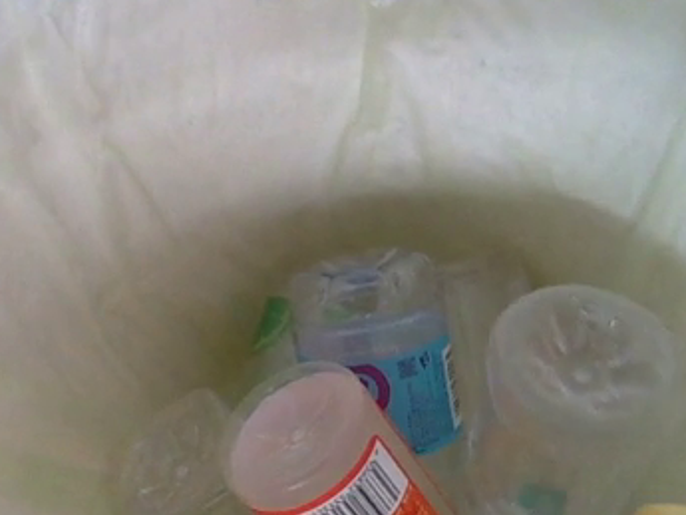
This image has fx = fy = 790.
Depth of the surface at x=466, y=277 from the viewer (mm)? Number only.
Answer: 440
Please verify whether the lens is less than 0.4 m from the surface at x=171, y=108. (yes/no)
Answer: yes
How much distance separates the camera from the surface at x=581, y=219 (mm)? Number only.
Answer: 348
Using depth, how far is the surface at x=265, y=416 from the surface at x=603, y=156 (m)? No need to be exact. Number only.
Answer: 0.16
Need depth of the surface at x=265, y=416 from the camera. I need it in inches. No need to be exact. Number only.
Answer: 11
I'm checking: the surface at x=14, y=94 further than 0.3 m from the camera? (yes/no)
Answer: no
